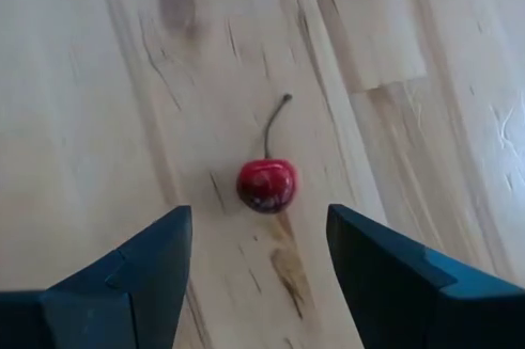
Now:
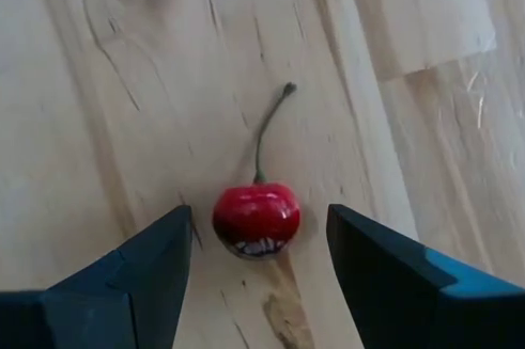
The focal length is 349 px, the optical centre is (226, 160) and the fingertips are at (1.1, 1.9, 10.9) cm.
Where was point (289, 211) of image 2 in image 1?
[290, 178]
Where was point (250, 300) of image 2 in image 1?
[261, 253]
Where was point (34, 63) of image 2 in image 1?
[105, 75]
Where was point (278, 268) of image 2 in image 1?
[280, 226]
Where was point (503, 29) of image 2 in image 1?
[430, 62]
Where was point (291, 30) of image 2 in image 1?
[287, 57]
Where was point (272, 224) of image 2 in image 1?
[278, 186]
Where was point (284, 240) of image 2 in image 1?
[286, 201]
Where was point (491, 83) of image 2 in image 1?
[425, 98]
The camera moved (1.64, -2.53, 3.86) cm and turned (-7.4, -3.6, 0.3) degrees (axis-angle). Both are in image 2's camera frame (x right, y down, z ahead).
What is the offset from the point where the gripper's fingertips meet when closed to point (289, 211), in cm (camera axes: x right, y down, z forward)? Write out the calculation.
Same point in image 1: (290, 178)
Lens distortion: small
Without the rotation = (290, 178) rotated by (7.4, 3.6, -0.3) degrees = (313, 132)
Parallax in y = 132 - 211 = -79 px
Pixels from centre = 132 - 160 = -28 px
Depth = (focal length * move down - pixels from centre * move ahead) / parallax = (349 * (-2.53) - (-28) * 3.86) / (-79) = (-882.97 - (-108.08)) / (-79) = -774.89 / (-79) = 9.8 cm
Right of the camera = (x - centre x) * depth / focal length = (289 - 226) * 9.8 / 349 = 1.8 cm
Down from the camera = (y - centre y) * depth / focal length = (211 - 160) * 9.8 / 349 = 1.4 cm
Offset = (right, down, depth) - fingertips = (1.8, 1.4, 9.8) - (1.1, 1.9, 10.9) = (0.7, -0.5, -1.1) cm
Between the fingers? yes
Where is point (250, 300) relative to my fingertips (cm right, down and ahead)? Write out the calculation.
Same point in image 1: (261, 253)
Lens distortion: small
Without the rotation = (261, 253) rotated by (7.4, 3.6, -0.3) degrees = (283, 206)
Parallax in y = 206 - 300 = -94 px
Pixels from centre = 206 - 160 = 46 px
Depth = (focal length * move down - pixels from centre * move ahead) / parallax = (349 * (-2.53) - 46 * 3.86) / (-94) = (-882.97 - 177.56) / (-94) = -1060.53 / (-94) = 11.3 cm
Right of the camera = (x - centre x) * depth / focal length = (250 - 226) * 11.3 / 349 = 0.8 cm
Down from the camera = (y - centre y) * depth / focal length = (300 - 160) * 11.3 / 349 = 4.5 cm
Offset = (right, down, depth) - fingertips = (0.8, 4.5, 11.3) - (1.1, 1.9, 10.9) = (-0.3, 2.6, 0.4) cm
Between the fingers? no
